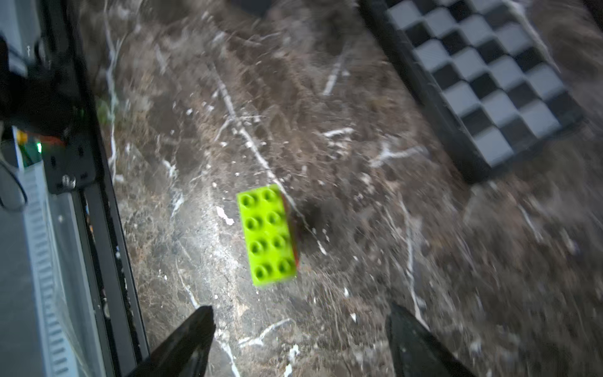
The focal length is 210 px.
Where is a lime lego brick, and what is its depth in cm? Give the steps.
Location: (268, 241)
Endpoints: (244, 239), (289, 230)
Apparent span = sqrt((289 - 244)^2 + (239 - 230)^2) = 46 px
Actual span ≈ 3.2 cm
Distance = focal length * actual span / apparent span = 210 * 3.2 / 46 = 14.6 cm
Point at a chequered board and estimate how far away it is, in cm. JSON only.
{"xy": [503, 93], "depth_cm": 25.5}
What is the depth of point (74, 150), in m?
0.29
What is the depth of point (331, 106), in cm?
29.4
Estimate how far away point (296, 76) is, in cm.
30.2
